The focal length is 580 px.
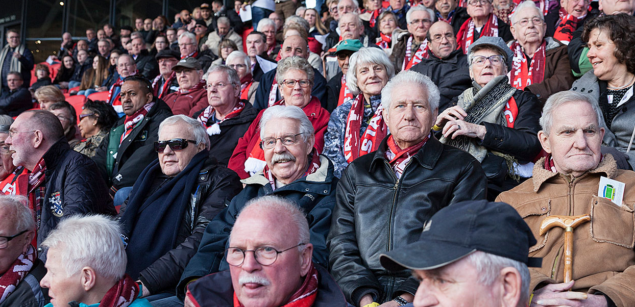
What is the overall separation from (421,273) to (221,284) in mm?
901

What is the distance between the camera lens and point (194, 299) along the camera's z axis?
6.51ft

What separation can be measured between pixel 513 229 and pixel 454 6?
5.69 meters

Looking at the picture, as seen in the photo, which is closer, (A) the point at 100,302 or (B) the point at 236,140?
(A) the point at 100,302

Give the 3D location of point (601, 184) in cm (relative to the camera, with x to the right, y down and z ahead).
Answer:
(110, 12, 218)

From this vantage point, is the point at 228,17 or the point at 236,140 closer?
the point at 236,140

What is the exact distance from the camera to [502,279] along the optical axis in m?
1.34

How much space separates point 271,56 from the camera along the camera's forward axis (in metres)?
7.57

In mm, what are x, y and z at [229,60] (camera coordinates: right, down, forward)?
(-907, -962, 6026)

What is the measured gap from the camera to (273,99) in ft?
16.8

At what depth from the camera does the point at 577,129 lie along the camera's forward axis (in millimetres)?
2300

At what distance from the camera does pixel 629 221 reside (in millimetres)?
2092

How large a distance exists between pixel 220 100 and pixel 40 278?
232 centimetres

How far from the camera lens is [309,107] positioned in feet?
14.7

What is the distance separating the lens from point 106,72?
35.0ft

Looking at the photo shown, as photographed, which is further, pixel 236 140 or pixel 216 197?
pixel 236 140

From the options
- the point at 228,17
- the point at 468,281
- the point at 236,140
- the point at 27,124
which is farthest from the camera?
the point at 228,17

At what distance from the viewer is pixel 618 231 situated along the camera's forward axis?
6.79ft

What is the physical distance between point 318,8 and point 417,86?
7.79 m

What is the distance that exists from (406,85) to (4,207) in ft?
6.89

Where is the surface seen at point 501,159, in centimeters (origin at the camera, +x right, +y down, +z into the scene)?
(96, 3, 298)

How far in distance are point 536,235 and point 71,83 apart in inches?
444

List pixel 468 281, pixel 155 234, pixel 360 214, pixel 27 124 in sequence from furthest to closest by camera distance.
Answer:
1. pixel 27 124
2. pixel 155 234
3. pixel 360 214
4. pixel 468 281
